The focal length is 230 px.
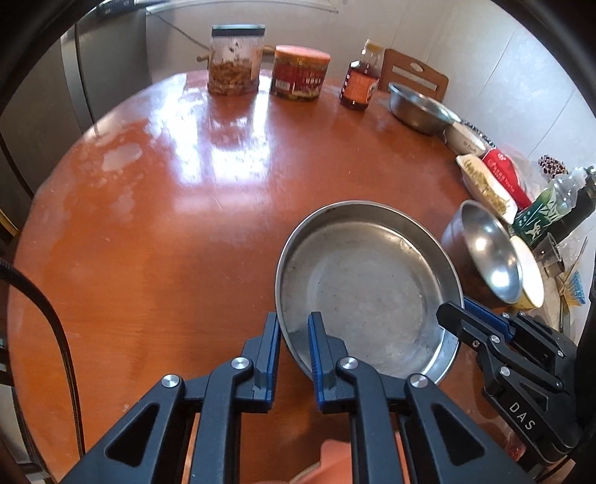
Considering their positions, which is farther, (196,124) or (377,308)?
(196,124)

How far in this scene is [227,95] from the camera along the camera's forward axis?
316 millimetres

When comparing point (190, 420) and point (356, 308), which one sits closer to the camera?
point (190, 420)

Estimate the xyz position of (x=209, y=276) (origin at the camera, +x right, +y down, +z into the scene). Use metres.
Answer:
(-0.066, 0.013, 0.167)

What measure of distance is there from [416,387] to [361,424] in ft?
0.084

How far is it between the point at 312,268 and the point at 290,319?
38mm

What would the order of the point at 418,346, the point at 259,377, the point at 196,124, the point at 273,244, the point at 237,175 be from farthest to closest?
the point at 196,124 > the point at 237,175 > the point at 273,244 > the point at 418,346 > the point at 259,377

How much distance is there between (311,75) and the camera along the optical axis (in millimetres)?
296

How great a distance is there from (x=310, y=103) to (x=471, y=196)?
1.119 feet

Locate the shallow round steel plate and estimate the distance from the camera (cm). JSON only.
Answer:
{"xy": [367, 283], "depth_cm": 15.3}

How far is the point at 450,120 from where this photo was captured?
350 mm

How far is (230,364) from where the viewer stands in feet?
0.252

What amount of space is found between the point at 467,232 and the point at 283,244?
0.647 ft

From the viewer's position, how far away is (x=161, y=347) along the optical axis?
0.134 m

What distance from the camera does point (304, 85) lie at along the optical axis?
12.24 inches

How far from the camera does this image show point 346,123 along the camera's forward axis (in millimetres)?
325

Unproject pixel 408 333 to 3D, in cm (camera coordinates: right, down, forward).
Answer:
(8.0, 5.2, 14.1)

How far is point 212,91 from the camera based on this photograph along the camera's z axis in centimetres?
31.0
